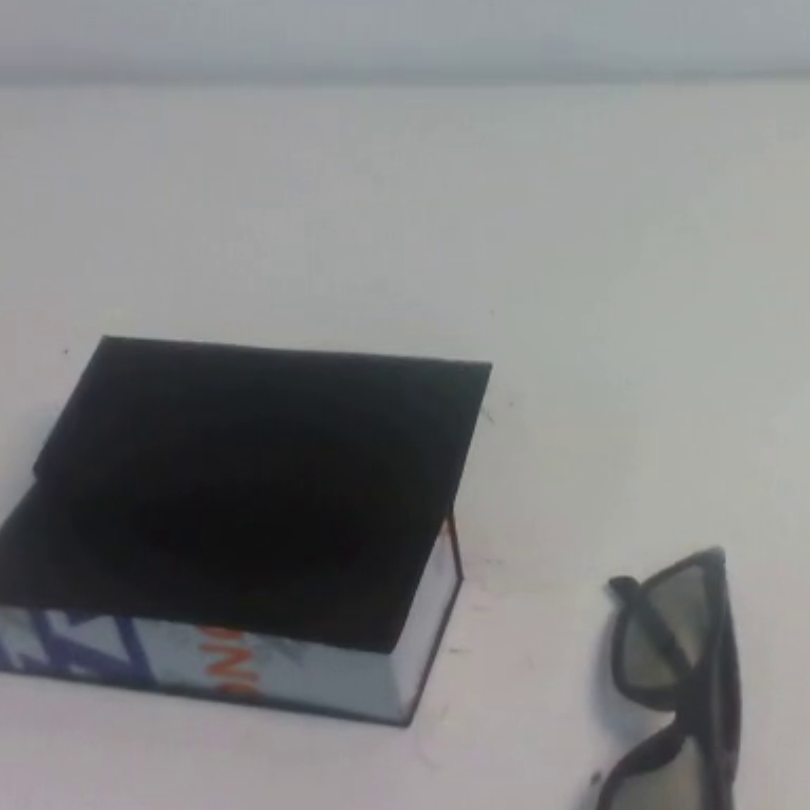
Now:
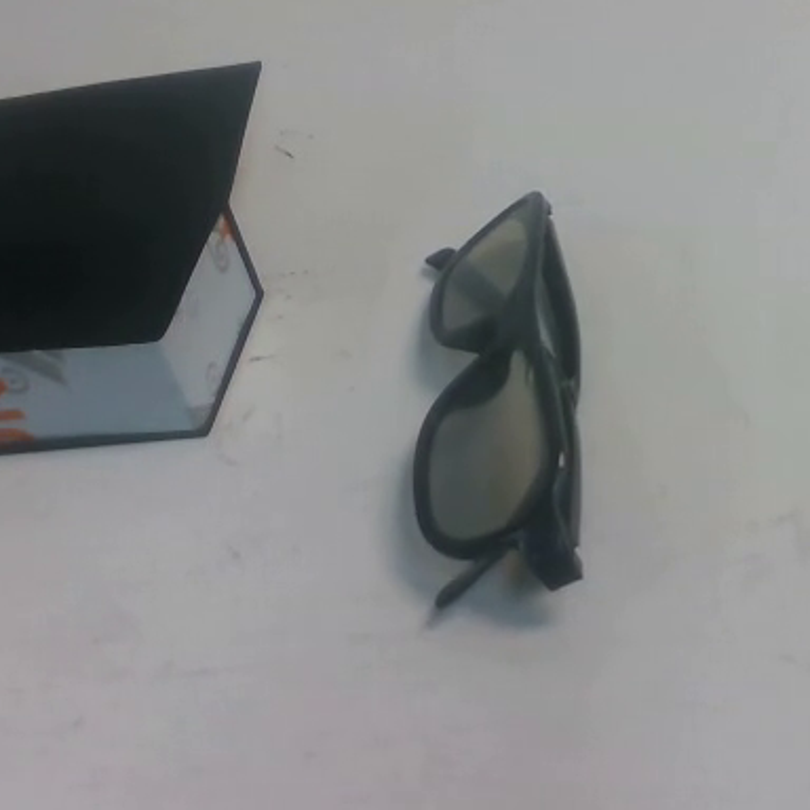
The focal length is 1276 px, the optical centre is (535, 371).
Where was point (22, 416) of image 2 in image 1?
[257, 678]
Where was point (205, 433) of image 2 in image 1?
[407, 725]
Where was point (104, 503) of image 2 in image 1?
[316, 776]
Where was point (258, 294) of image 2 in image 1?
[459, 580]
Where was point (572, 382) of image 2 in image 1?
[732, 756]
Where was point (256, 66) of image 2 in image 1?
[487, 367]
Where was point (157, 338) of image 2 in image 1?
[389, 651]
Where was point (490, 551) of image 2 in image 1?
out of view
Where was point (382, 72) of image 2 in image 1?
[582, 347]
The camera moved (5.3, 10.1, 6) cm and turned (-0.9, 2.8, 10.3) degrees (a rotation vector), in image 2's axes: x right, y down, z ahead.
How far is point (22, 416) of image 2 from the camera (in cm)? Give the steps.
Match in image 1: (257, 678)
Lens distortion: small
Corrected for the turn = (257, 678) rotated by (0.9, -2.8, -10.3) degrees = (251, 711)
Disparity in y = 711 - 416 = 295 px
Pixels from centre = 711 - 371 = 340 px
Depth = (focal length × move down - pixels from centre × move ahead) / disparity = (1276 × 10.1 - 340 × 6) / 295 = (12887.6 - 2040) / 295 = 10847.6 / 295 = 36.8 cm
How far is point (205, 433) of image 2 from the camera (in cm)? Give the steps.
Match in image 1: (407, 725)
Lens distortion: small
Corrected for the turn = (407, 725) rotated by (0.9, -2.8, -10.3) degrees = (408, 728)
Disparity in y = 728 - 433 = 295 px
Pixels from centre = 728 - 371 = 357 px
Depth = (focal length × move down - pixels from centre × move ahead) / disparity = (1276 × 10.1 - 357 × 6) / 295 = (12887.6 - 2142) / 295 = 10745.6 / 295 = 36.4 cm
